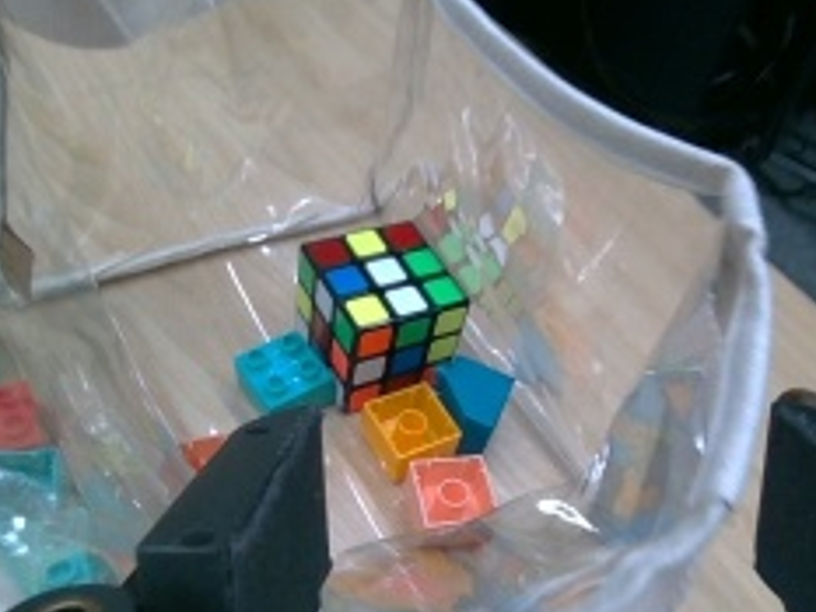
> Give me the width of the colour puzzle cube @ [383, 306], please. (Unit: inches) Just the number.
2.6
